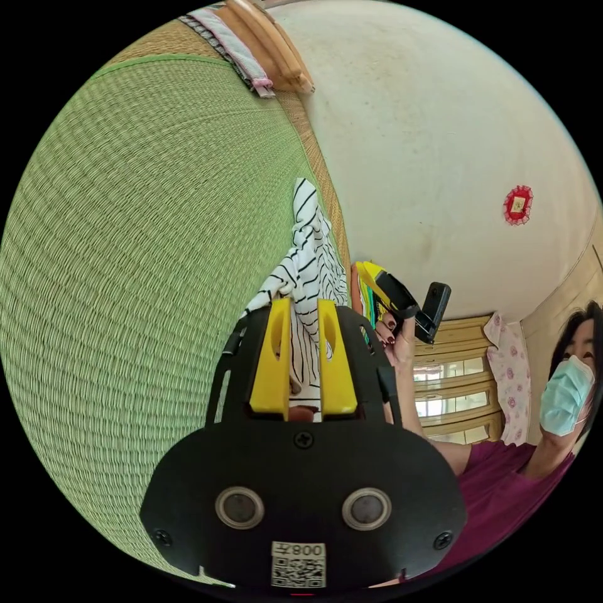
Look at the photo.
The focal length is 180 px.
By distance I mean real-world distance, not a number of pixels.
Q: distance between the spot at pixel column 335, row 434 and the spot at pixel column 165, row 273? Answer in a sentence.
A: As the crow flies, the spot at pixel column 335, row 434 to the spot at pixel column 165, row 273 is 11.8 cm.
Q: How far into the scene is the spot at pixel column 335, row 434, counting from the camera? Answer in a sentence.
A: Measured from the camera, the spot at pixel column 335, row 434 is 4.8 cm away.
Q: Checking: how far is the spot at pixel column 257, row 456 from my camera right now? Answer in a sentence.
A: The spot at pixel column 257, row 456 is at a depth of 4.1 cm.
Q: What's the depth of the spot at pixel column 274, row 216 in this frame? Answer in a sentence.
A: The estimated depth of the spot at pixel column 274, row 216 from the camera is 22.3 cm.
Q: Under 200 cm from the camera, the spot at pixel column 362, row 230? Answer yes or no.
A: Yes
Q: Roughly how far is the spot at pixel column 257, row 456 from the spot at pixel column 274, row 216 in the actual scene? Answer in a sentence.
A: distance from the spot at pixel column 257, row 456 to the spot at pixel column 274, row 216 is roughly 25.1 cm
